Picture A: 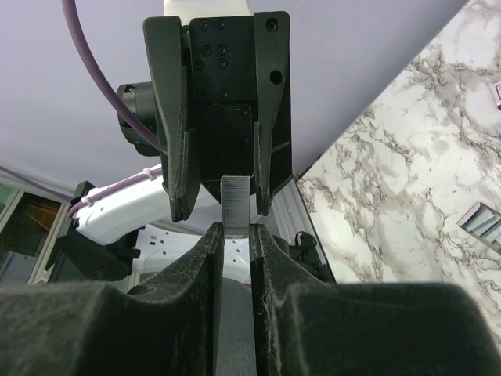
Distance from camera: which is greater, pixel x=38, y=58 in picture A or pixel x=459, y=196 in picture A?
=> pixel x=38, y=58 in picture A
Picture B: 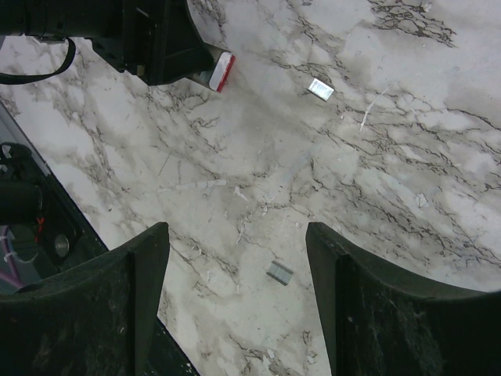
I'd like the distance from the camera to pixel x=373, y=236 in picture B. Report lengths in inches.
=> 10in
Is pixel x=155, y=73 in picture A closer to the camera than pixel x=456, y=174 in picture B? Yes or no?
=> yes
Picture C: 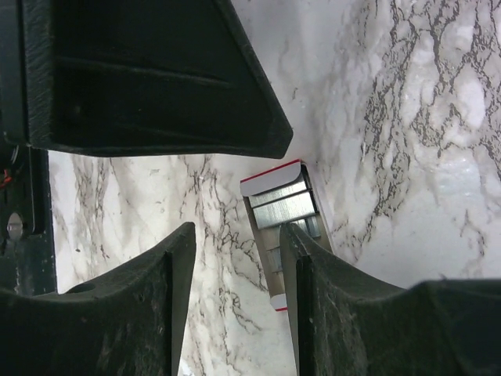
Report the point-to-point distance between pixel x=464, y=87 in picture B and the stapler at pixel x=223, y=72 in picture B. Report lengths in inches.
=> 8in
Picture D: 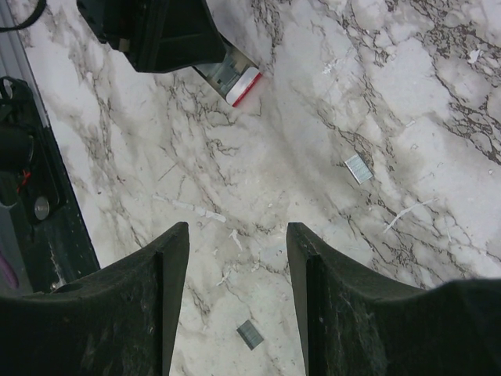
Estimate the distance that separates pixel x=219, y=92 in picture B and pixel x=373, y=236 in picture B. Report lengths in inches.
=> 8in
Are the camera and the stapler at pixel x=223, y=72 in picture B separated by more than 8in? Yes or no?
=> yes
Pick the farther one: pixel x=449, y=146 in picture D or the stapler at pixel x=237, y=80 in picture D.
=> the stapler at pixel x=237, y=80 in picture D
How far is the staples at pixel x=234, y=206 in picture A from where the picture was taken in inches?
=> 6in
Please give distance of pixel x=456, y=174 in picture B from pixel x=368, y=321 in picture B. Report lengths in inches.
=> 8in
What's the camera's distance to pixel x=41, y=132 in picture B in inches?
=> 18in
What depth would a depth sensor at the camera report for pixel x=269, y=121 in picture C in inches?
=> 4in
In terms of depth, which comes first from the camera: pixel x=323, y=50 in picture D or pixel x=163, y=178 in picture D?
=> pixel x=323, y=50 in picture D
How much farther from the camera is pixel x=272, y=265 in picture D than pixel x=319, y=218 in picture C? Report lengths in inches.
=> 4in
